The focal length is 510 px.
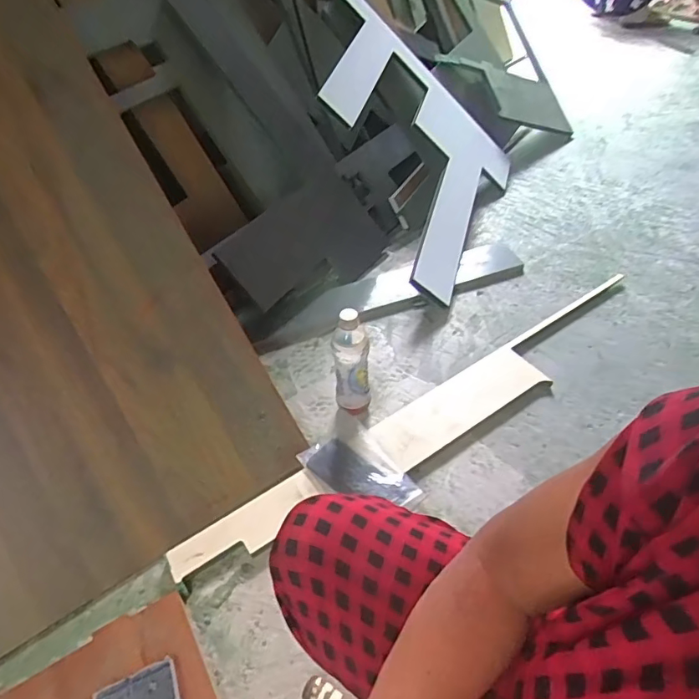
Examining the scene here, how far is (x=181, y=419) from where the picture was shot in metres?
0.830

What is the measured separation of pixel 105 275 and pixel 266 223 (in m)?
0.384

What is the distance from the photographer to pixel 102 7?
40.08 inches

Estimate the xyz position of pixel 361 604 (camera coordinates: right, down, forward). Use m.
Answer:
(0.010, 0.206, 0.412)

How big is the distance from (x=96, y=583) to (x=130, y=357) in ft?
1.111

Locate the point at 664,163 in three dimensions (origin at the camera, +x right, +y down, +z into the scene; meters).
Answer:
(0.956, -0.565, 1.547)

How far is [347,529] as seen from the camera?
1.417 feet

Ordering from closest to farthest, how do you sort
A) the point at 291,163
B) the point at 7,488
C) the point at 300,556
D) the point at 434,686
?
the point at 434,686
the point at 300,556
the point at 7,488
the point at 291,163

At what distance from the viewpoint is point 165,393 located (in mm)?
830

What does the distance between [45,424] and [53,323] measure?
15.8 centimetres

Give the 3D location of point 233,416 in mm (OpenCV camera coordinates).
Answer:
(-194, 113, 851)

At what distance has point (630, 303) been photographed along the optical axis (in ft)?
3.645

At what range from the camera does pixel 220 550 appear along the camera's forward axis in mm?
765

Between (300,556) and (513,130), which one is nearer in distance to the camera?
(300,556)

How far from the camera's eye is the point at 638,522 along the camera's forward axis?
0.749 feet

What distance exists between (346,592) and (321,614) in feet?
0.099

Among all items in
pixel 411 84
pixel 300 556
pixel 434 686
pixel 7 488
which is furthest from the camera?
pixel 411 84

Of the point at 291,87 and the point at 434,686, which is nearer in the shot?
the point at 434,686

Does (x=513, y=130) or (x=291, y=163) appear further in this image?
(x=513, y=130)

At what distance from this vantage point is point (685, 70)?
2.015m

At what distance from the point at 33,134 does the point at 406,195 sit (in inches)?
32.02

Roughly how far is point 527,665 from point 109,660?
615 millimetres

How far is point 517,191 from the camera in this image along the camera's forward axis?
1435mm
